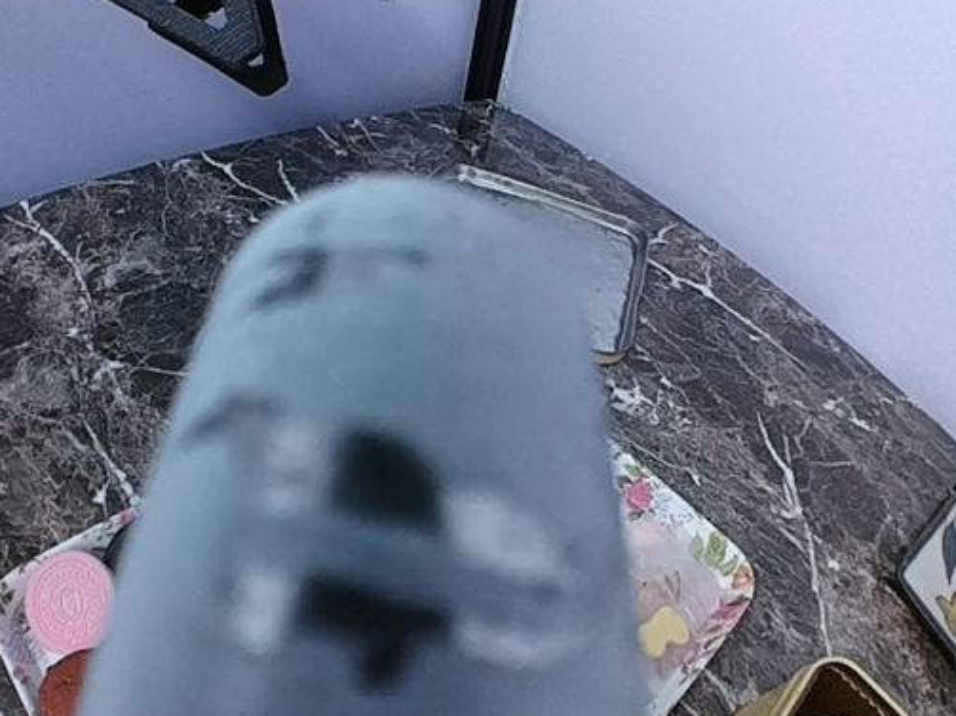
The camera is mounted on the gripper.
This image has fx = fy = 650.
Shifting the gripper to the camera's left: is that moving closer to the pink cookie?
A. no
B. yes
B
Is the pixel column number of the pink cookie lower than that of the image's centre column?
A. yes
B. no
A
